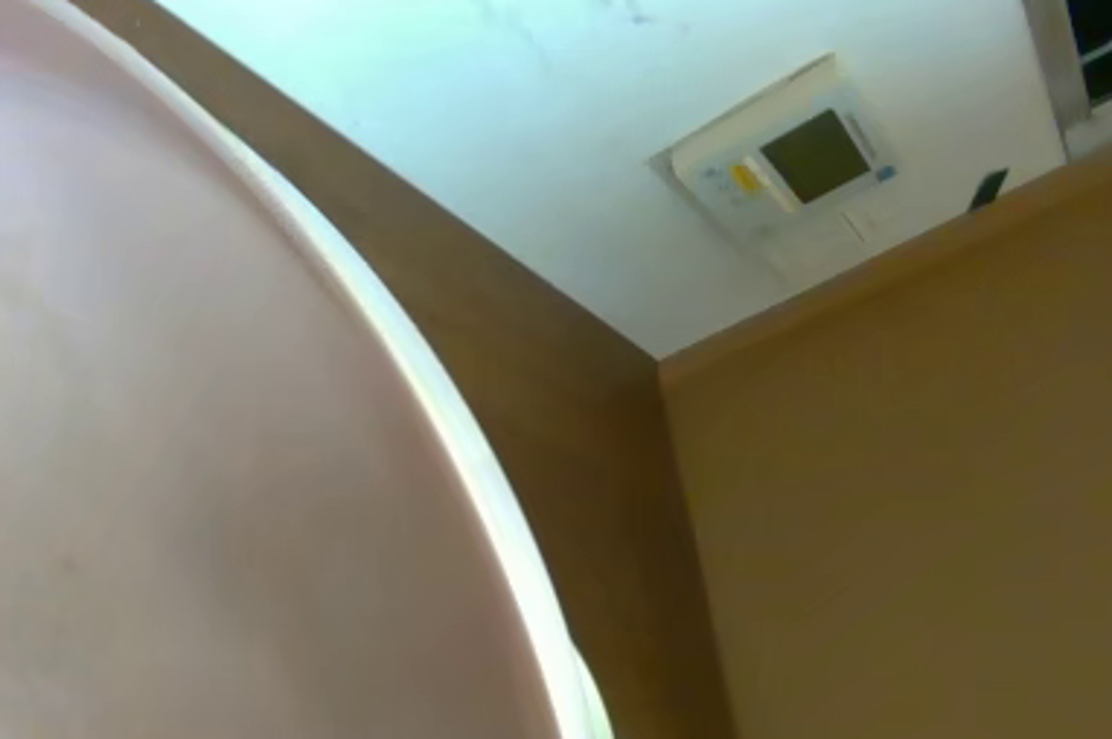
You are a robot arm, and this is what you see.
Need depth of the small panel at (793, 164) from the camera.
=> 64.0 cm
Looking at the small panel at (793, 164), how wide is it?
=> 12.2 cm
